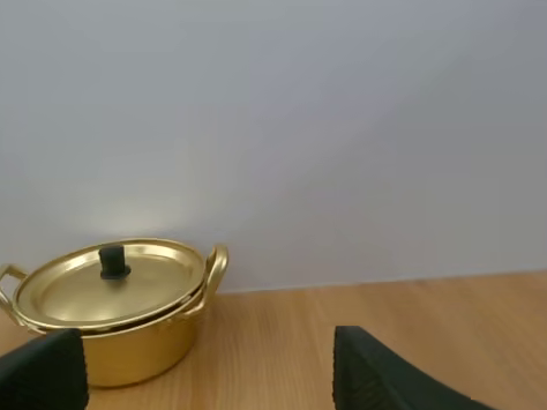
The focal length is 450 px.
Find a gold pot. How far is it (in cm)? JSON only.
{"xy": [115, 330], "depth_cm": 34.4}
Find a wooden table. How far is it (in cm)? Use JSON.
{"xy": [457, 302], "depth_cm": 47.4}
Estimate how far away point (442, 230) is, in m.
0.503
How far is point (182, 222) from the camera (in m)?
0.489
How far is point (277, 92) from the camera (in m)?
0.437
